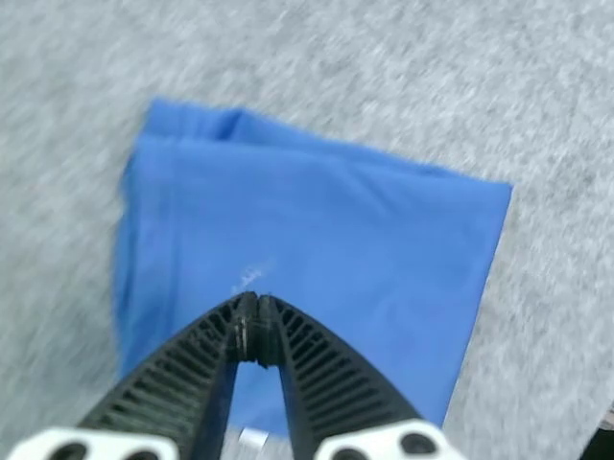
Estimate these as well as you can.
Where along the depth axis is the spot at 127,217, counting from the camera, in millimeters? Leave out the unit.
244
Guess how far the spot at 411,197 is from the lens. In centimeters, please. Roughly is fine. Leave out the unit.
24
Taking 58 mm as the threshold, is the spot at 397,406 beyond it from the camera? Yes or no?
Yes.
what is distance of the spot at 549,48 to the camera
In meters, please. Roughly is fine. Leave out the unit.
0.24
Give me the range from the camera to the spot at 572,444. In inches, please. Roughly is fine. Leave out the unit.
10
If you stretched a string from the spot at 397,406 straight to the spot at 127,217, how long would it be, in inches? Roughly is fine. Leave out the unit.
8
